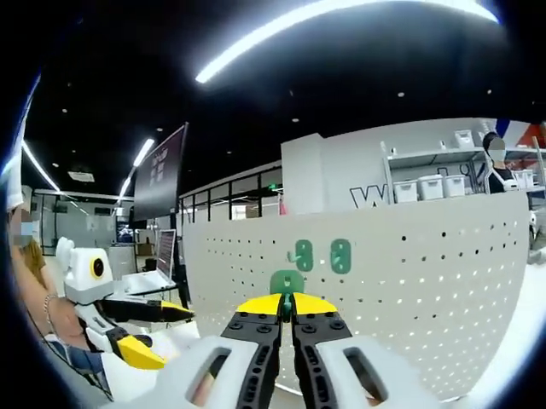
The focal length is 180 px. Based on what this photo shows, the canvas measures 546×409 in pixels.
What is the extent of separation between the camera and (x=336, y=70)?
1.568 meters

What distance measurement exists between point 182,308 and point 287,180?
2878mm

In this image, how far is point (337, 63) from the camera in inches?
57.46

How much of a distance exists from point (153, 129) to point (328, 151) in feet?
10.018

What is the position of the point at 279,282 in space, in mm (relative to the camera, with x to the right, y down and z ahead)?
(-3, 54, 126)

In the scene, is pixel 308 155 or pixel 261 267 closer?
pixel 261 267

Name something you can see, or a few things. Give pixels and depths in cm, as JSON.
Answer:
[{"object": "white perforated mounting plate", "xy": [409, 282], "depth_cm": 16.0}]

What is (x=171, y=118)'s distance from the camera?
211.8 cm

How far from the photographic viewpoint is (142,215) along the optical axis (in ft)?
2.316

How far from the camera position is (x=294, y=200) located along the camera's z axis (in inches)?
113.30

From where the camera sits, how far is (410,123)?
207.6 cm

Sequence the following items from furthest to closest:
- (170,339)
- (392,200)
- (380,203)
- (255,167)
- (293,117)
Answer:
1. (255,167)
2. (293,117)
3. (380,203)
4. (392,200)
5. (170,339)

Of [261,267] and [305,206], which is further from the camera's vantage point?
[305,206]

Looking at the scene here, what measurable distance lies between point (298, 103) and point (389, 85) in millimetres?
1316

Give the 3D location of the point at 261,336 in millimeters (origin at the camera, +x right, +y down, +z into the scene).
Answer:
(-9, 51, 59)

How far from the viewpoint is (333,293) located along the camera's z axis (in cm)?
21.2

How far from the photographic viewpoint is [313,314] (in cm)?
8.4

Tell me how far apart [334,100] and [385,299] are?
102.39 inches
